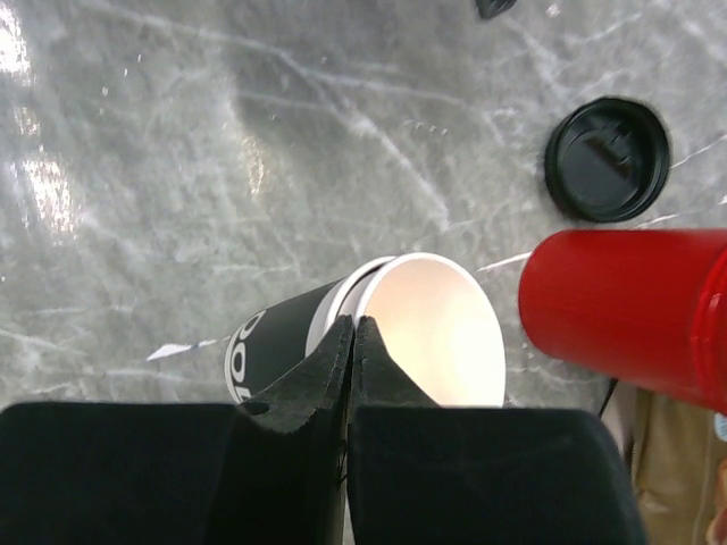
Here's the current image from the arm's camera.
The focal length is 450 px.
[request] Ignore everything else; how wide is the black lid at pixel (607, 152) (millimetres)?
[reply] That'd be about 95 millimetres.
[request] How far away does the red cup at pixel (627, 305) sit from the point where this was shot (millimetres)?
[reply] Roughly 259 millimetres.
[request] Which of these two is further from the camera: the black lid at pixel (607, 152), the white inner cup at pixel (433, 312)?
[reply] The black lid lies farther out.
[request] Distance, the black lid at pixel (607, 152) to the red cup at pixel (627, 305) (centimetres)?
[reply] approx 14.0 centimetres
